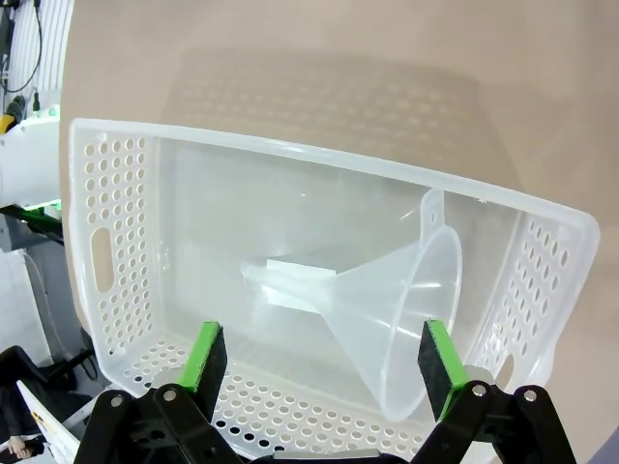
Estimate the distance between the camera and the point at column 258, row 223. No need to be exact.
The depth is 9 inches.
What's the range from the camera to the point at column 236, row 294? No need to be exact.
The camera is 10 inches from the point at column 236, row 294.
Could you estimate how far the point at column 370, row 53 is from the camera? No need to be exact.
Approximately 7 inches.
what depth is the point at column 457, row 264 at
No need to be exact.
Looks like 8 inches.
